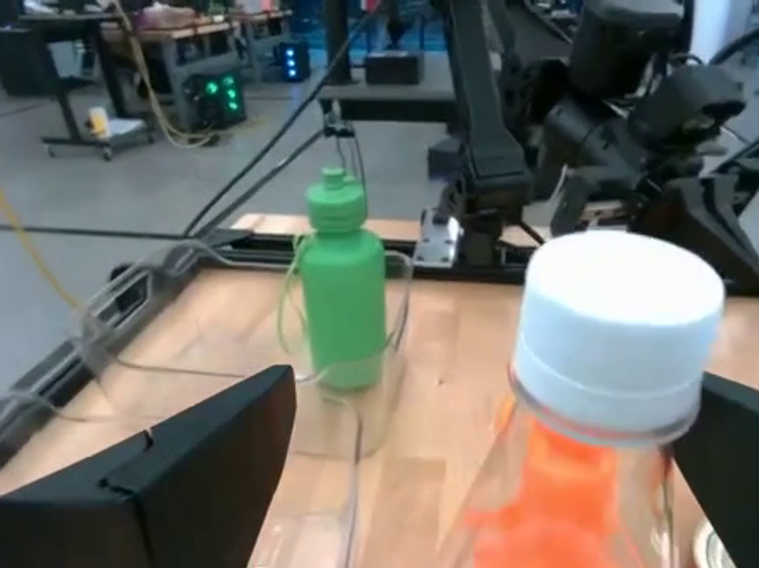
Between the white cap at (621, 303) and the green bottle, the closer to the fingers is the white cap.
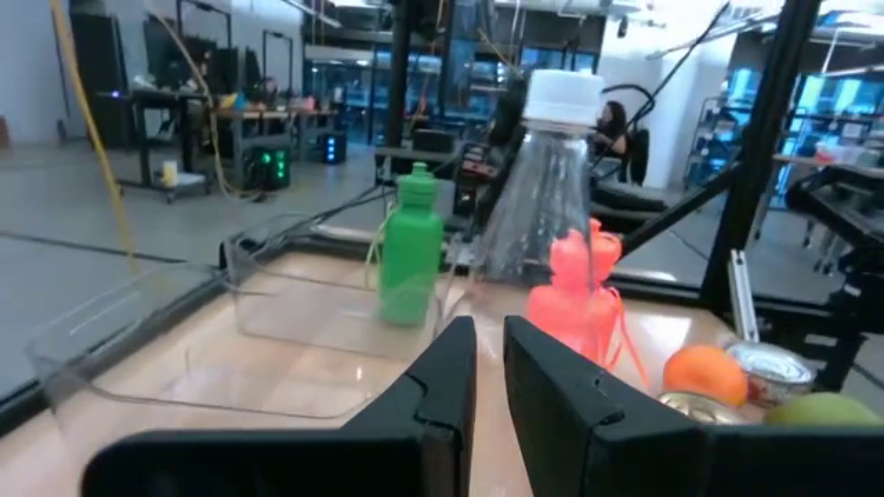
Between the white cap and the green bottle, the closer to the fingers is the white cap.
